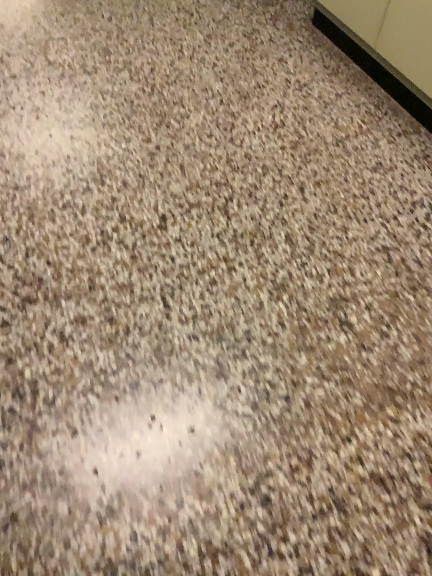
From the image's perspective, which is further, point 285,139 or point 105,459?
point 285,139

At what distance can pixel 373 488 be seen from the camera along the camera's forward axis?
116 centimetres

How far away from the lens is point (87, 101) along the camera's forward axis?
2.14 metres

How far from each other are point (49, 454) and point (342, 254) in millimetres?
1086

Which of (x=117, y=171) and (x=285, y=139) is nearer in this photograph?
(x=117, y=171)

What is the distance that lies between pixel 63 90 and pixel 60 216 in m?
0.84

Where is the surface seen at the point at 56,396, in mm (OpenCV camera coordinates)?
(-415, 298, 1258)

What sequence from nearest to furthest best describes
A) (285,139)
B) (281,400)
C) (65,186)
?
(281,400) < (65,186) < (285,139)

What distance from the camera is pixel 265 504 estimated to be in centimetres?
112

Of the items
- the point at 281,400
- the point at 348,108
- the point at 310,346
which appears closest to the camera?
the point at 281,400

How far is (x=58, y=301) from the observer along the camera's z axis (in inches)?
56.8

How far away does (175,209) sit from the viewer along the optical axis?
1.73m

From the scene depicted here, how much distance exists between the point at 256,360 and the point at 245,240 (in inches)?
18.2

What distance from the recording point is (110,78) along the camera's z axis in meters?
2.27

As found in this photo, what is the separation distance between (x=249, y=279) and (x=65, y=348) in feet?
1.97

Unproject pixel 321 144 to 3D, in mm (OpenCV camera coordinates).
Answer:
(451, -584, 2037)

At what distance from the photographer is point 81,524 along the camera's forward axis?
107cm

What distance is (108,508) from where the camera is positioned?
1093mm

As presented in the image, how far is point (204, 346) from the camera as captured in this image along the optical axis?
1.38 m

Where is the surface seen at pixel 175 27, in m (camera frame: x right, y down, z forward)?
(-0.22, -1.39, 2.63)

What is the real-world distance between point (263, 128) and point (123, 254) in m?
0.92

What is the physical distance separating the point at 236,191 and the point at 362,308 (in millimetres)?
648

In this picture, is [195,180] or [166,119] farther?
[166,119]
